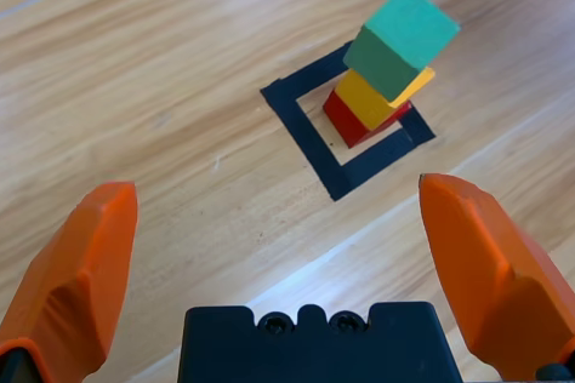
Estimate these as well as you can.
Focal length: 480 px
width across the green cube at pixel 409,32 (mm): 55
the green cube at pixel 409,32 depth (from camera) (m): 0.26
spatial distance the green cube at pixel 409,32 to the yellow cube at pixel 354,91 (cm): 6
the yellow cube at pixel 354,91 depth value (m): 0.31
